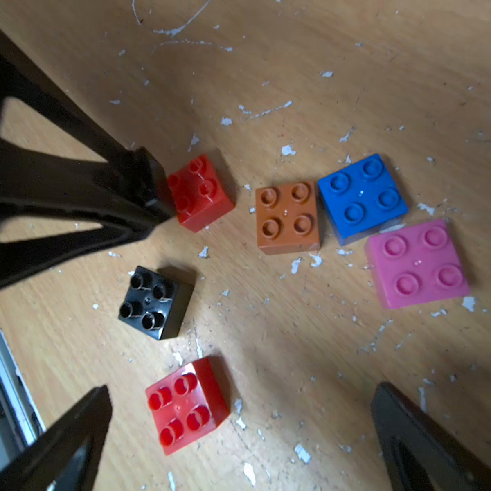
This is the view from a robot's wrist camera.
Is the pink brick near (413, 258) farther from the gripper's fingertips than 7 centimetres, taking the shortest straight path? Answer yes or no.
Yes
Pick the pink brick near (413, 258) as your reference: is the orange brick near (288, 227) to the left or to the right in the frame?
left
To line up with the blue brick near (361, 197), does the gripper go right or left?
right
